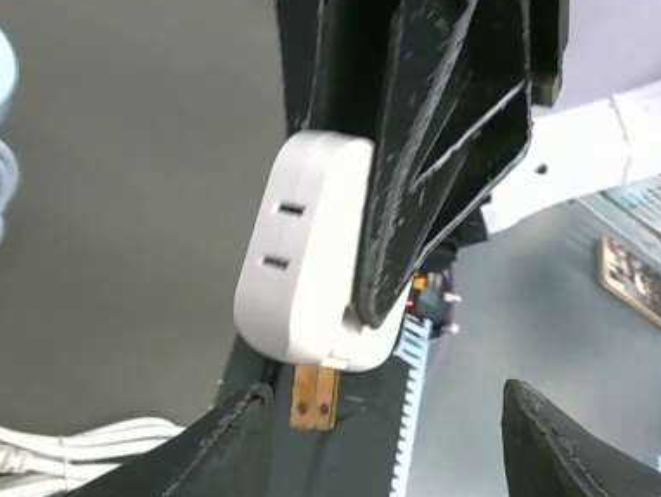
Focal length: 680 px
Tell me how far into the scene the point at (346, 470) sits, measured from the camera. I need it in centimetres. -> The point at (346, 470) sits about 49.3cm away.
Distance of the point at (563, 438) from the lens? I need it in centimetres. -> Looks like 10.3cm.
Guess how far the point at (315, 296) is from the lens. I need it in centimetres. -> That's 15.9cm.
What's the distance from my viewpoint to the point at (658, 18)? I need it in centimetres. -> Roughly 66.6cm from the viewpoint.
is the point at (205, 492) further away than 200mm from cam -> No
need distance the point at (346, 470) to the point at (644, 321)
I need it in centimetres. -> approx 49.7cm
